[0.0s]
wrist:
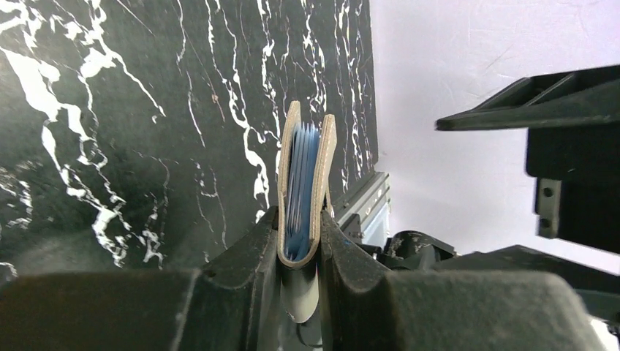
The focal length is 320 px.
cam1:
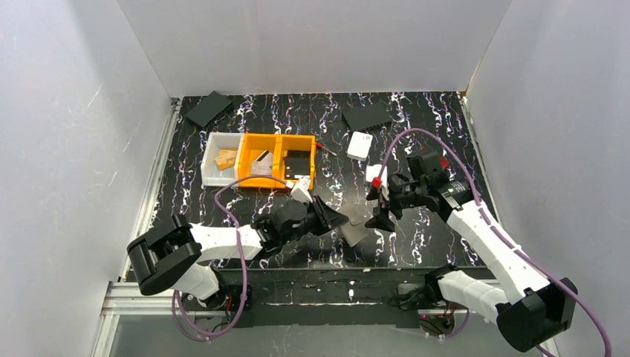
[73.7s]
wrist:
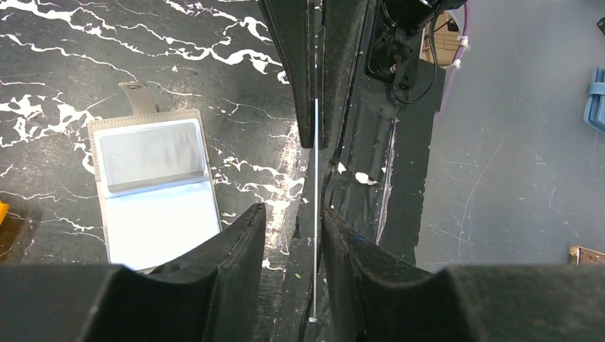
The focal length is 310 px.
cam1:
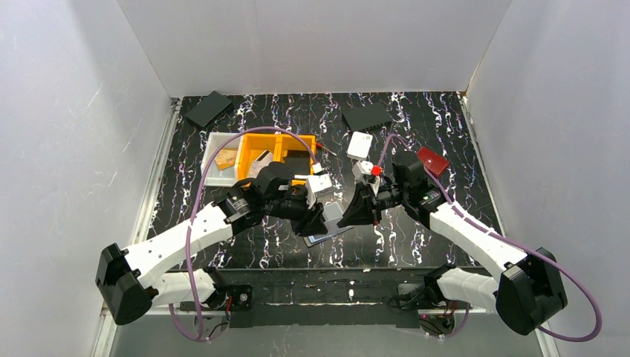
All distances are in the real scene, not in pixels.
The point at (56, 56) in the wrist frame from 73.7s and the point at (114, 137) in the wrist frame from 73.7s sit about 9.9 centimetres from each other.
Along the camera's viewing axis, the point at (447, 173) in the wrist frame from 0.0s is 61.0 centimetres out.
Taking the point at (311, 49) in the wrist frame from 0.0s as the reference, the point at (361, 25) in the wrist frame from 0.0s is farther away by 14.5 centimetres.
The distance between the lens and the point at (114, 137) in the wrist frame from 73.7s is 28.7 centimetres.
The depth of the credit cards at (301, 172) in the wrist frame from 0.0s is 12.1 centimetres.
